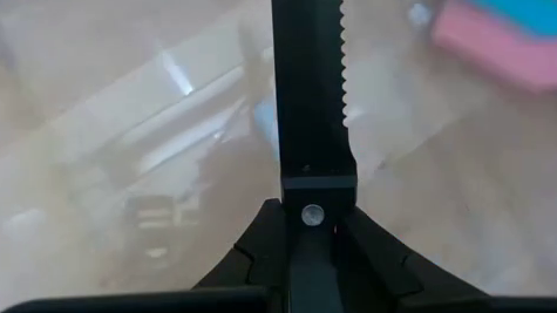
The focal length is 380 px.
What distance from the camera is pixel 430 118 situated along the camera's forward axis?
0.167m

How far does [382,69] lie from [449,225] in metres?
0.074

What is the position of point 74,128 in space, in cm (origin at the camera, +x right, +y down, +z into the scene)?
(-8.1, -1.1, 14.9)

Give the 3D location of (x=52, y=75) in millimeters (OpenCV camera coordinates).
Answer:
(-90, -32, 149)

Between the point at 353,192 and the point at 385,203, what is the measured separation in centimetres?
8.0

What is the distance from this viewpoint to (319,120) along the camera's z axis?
88mm

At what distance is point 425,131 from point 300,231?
0.332ft

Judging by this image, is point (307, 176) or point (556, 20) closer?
point (307, 176)

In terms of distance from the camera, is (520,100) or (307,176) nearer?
(307,176)

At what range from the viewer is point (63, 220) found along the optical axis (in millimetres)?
148

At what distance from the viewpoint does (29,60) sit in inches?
5.82

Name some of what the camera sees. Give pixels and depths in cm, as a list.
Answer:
- black-handled serrated knife [308, 65]: 8.5 cm

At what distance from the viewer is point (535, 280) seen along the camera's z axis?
17.1cm

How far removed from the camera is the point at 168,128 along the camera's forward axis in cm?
15.3

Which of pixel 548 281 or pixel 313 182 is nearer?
pixel 313 182

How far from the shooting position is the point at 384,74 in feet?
0.541

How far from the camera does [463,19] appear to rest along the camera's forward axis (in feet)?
0.530

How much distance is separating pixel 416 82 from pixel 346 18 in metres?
0.042
